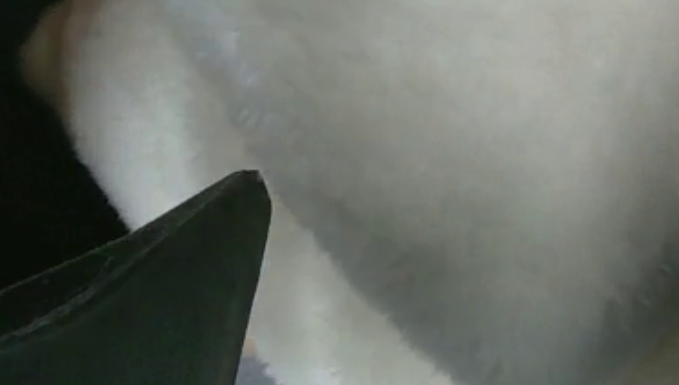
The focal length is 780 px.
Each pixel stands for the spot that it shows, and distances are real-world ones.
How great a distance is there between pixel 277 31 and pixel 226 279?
0.156 ft

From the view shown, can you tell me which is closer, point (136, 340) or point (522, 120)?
point (136, 340)

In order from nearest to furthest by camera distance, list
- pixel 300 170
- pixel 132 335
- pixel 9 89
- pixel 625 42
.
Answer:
1. pixel 132 335
2. pixel 625 42
3. pixel 300 170
4. pixel 9 89

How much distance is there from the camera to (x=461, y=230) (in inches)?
5.50

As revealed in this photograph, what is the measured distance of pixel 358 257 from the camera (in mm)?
151

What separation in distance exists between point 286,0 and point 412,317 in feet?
0.210

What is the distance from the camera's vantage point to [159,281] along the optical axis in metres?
0.110

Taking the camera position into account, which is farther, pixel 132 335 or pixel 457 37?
pixel 457 37

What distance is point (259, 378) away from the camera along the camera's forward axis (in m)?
0.275

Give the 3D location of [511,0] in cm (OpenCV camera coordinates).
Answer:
(3.0, -3.3, 13.2)

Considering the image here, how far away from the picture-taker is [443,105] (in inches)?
5.39

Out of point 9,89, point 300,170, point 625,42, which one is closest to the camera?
point 625,42

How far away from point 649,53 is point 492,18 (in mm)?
28

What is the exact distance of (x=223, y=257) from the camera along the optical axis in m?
0.133

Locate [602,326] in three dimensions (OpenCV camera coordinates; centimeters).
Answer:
(4.6, 2.4, 13.3)

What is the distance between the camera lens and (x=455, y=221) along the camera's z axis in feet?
0.459

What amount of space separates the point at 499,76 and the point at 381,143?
2.5 cm

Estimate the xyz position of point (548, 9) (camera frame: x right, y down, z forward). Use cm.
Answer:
(3.6, -3.2, 13.0)

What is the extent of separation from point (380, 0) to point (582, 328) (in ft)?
0.225

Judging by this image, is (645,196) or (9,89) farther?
(9,89)

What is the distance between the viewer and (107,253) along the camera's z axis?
4.42 inches

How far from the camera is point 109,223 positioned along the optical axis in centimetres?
27.2

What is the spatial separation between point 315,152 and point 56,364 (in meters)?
0.071
